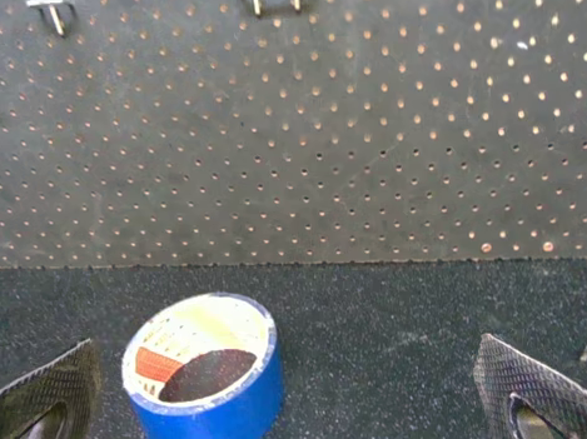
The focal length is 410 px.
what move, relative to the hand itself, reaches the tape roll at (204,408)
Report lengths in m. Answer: Left: 0.043 meters, then down: 0.108 meters, then forward: 0.061 meters
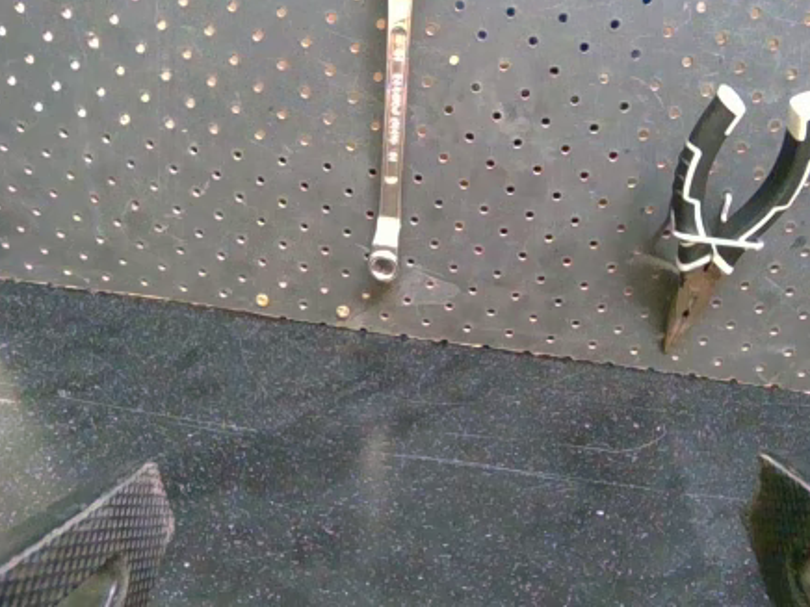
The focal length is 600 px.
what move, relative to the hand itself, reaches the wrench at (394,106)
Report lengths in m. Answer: Left: 0.041 meters, then up: 0.012 meters, then forward: 0.248 meters
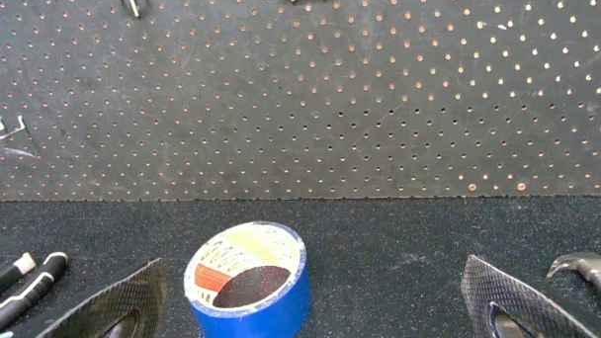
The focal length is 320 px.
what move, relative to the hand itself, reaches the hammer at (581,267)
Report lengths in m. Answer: Right: 0.210 meters, then down: 0.120 meters, then forward: 0.117 meters
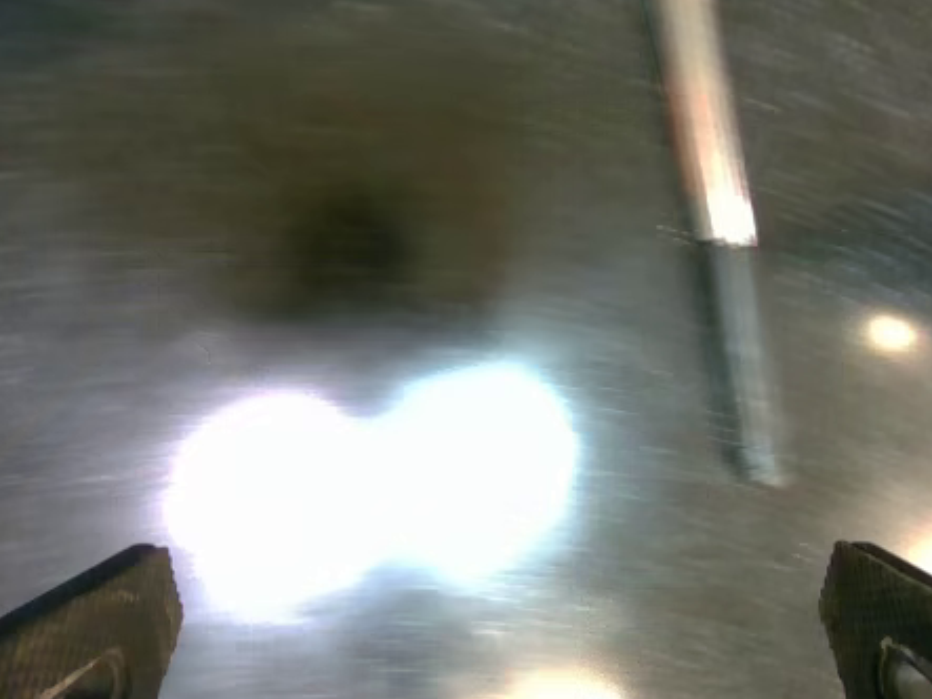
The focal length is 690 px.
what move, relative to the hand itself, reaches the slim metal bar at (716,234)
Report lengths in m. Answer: Right: 0.064 meters, then up: 0.003 meters, then forward: 0.131 meters
